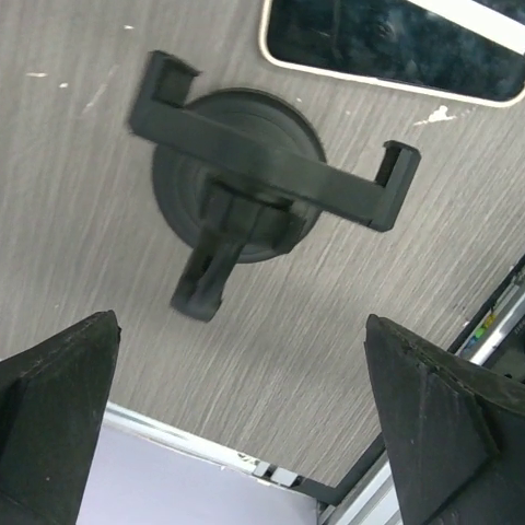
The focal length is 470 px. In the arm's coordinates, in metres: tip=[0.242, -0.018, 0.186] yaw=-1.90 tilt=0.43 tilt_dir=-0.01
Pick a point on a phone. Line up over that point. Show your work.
Phone: at (455, 49)
Spot straight below the gripper: (280, 172)
Gap right in the image ≈ 0.092 m
Gap up in the image ≈ 0.074 m
Image right, in the arm's axes = (cos(yaw), sin(yaw)) = (cos(-1.90), sin(-1.90)) = (-0.323, -0.946)
Image up, in the arm's axes = (-sin(yaw), cos(yaw)) = (0.946, -0.323)
Move = gap right × image right + gap up × image up = 0.092 × (-0.323, -0.946) + 0.074 × (0.946, -0.323) = (0.040, -0.111) m
New position = tip + move = (0.242, -0.018) + (0.040, -0.111) = (0.282, -0.129) m
Distance to move = √(0.040² + (-0.111)²) = 0.118 m
Lined up before moving (within 0.02 m)? 0.118 ≥ 0.02, so no
